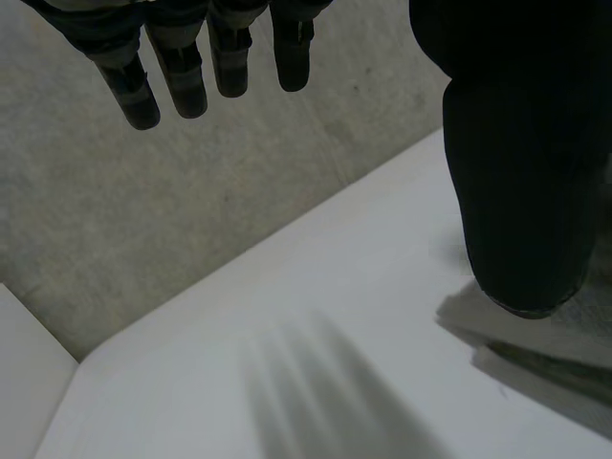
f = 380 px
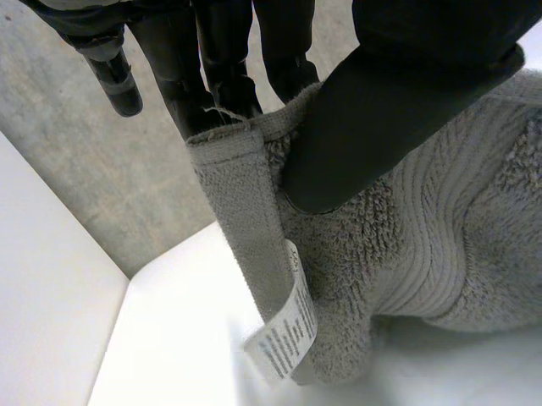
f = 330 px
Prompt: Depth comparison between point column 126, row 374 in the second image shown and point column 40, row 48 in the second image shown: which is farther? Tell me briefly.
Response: Point column 40, row 48 in the second image shown, by depth.

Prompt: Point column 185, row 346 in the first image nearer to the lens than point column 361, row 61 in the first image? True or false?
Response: true

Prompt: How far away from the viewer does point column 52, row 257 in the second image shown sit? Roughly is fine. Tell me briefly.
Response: Maybe 49 cm.

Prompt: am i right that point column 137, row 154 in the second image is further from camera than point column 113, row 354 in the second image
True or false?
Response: true

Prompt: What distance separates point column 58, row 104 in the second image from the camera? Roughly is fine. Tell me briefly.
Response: About 57 cm.

